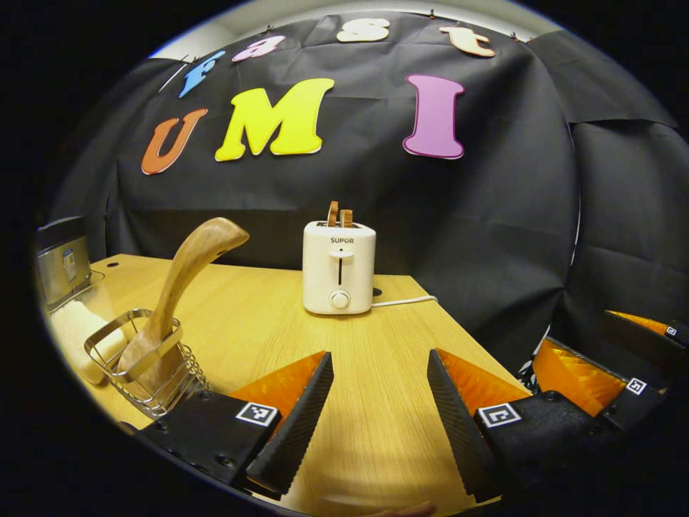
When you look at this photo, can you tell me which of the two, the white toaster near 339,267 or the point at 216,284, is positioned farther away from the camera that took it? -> The point at 216,284
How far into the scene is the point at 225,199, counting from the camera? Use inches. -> Approx. 21.8 inches
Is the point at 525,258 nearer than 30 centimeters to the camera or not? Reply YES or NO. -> NO
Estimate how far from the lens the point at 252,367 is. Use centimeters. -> Approx. 23.7 centimeters
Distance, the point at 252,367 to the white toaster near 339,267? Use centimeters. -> Approx. 21.1 centimeters
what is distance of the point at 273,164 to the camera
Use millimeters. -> Approx. 514 millimeters
